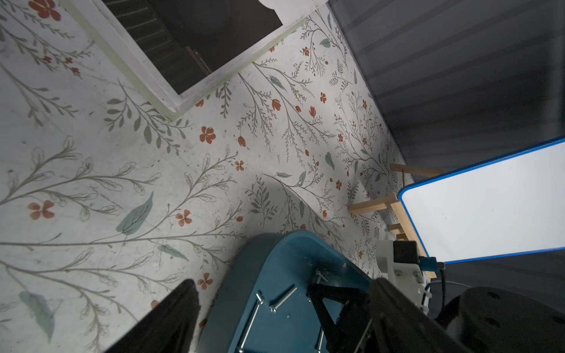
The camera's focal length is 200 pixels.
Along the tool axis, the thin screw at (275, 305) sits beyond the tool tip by 8.4 cm.
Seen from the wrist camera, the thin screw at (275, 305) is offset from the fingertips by 0.7 cm left.
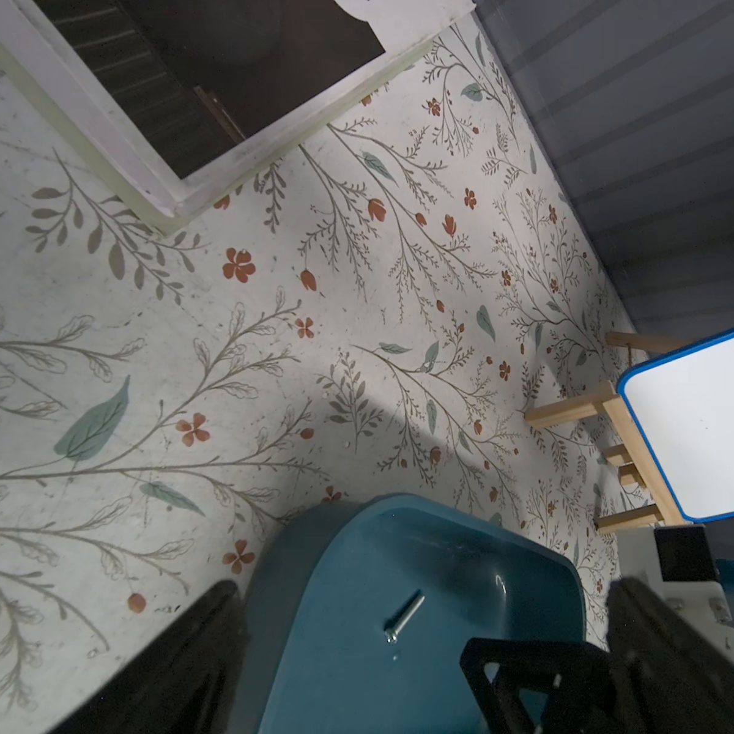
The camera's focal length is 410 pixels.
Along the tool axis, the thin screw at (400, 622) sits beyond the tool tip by 9.9 cm.
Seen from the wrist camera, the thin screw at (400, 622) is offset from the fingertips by 1.3 cm left.
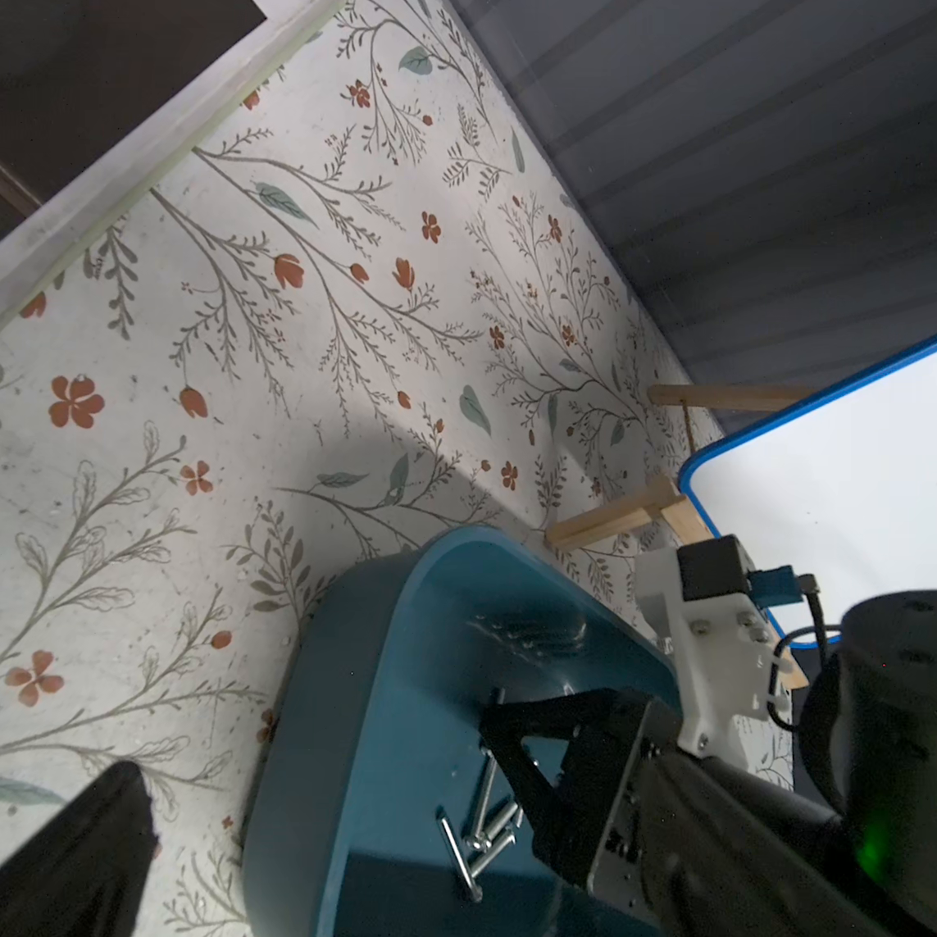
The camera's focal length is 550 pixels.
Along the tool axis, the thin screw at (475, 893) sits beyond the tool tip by 8.2 cm.
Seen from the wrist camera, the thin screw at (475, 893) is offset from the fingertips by 4.0 cm right.
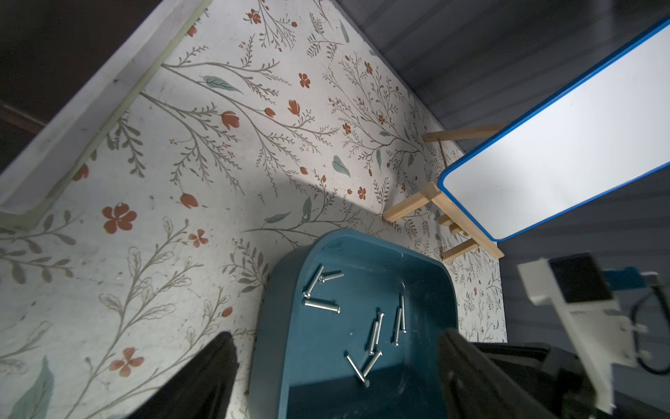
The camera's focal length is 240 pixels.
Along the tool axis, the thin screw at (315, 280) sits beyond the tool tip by 10.6 cm.
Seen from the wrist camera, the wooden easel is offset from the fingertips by 14.1 cm right.
